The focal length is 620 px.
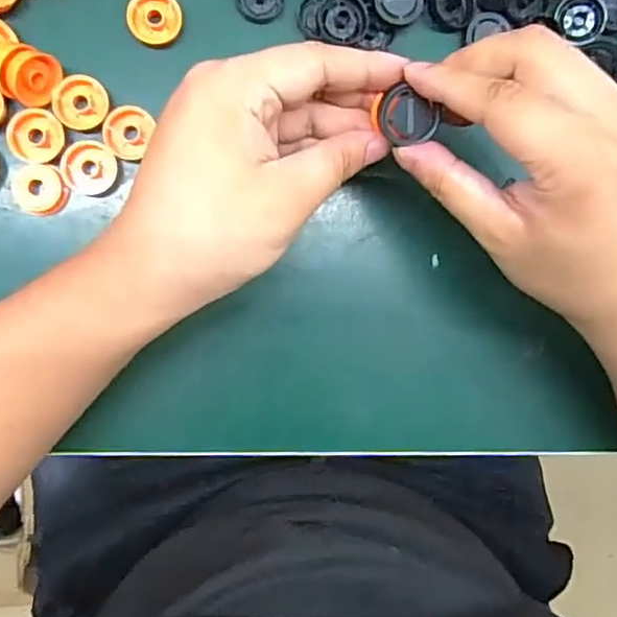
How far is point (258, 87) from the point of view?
222 mm

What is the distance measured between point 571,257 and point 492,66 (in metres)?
0.079

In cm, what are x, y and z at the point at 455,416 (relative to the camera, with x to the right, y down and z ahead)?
(8.0, 5.8, 34.0)

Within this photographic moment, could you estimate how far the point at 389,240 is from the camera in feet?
1.082

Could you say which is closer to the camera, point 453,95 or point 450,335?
point 453,95

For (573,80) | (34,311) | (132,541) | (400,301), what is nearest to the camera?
(573,80)

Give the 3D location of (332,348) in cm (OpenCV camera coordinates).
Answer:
(1.3, 2.1, 33.6)

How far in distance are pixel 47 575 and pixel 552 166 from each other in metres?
0.414

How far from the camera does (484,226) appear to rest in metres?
0.250

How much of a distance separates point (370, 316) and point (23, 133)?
19.5 cm

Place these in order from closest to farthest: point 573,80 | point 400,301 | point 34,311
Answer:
point 573,80, point 34,311, point 400,301

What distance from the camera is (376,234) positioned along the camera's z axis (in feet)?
1.079

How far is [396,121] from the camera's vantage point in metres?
0.251

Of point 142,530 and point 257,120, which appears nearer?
point 257,120

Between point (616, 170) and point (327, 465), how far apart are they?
30.2cm

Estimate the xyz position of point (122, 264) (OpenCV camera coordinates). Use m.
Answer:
(-0.070, -0.017, 0.239)

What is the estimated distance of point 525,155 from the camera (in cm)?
21.8

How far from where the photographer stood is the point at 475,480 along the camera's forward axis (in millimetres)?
501

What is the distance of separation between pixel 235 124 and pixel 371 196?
119 mm

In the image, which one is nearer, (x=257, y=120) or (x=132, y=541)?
(x=257, y=120)

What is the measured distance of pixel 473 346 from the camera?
340mm

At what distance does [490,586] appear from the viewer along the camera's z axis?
0.354 metres

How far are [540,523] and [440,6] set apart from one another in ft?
1.335
